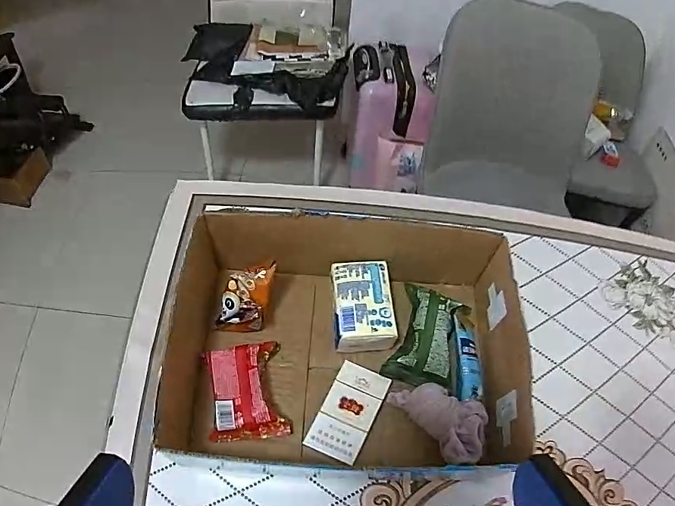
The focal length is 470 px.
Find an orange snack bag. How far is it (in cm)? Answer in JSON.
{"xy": [245, 296], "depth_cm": 50.2}
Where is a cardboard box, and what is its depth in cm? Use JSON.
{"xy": [241, 241], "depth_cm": 51.6}
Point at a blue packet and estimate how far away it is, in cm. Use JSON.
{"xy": [467, 357], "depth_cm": 49.2}
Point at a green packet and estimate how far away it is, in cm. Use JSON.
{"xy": [423, 331], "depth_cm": 48.6}
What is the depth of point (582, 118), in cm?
90.3
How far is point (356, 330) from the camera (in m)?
0.491
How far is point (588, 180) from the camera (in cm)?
109.4
